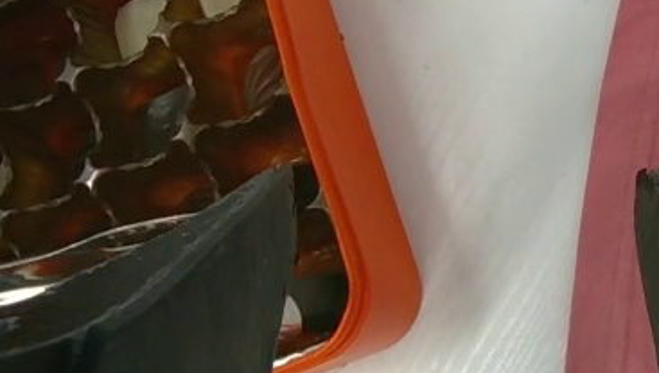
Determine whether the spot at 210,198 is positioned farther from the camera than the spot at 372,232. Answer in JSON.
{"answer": true}

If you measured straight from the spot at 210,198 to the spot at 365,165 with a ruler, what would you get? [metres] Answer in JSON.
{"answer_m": 0.064}

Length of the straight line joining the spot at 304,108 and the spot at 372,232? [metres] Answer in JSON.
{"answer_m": 0.048}

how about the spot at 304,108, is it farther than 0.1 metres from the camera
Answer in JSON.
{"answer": true}

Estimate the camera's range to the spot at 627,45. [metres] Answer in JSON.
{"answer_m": 0.272}

